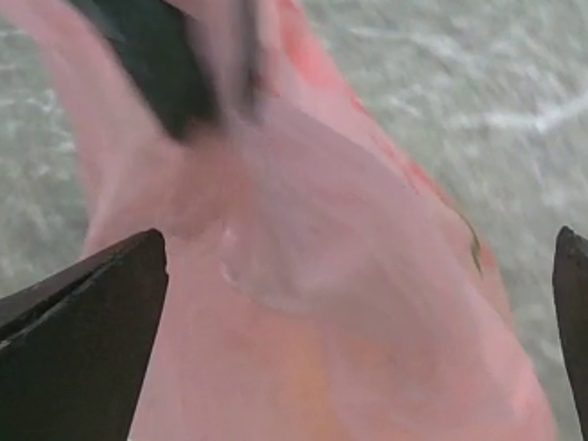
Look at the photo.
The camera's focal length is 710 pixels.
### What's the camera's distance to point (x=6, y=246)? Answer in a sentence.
The depth of point (x=6, y=246) is 20.0 inches.

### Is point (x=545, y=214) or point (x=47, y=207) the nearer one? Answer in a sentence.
Between point (x=545, y=214) and point (x=47, y=207), the one that comes first in depth is point (x=545, y=214).

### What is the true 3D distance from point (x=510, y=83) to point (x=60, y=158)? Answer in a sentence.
Between point (x=510, y=83) and point (x=60, y=158), the distance is 13.5 inches.

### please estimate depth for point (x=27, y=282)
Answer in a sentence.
Point (x=27, y=282) is at a depth of 19.3 inches.

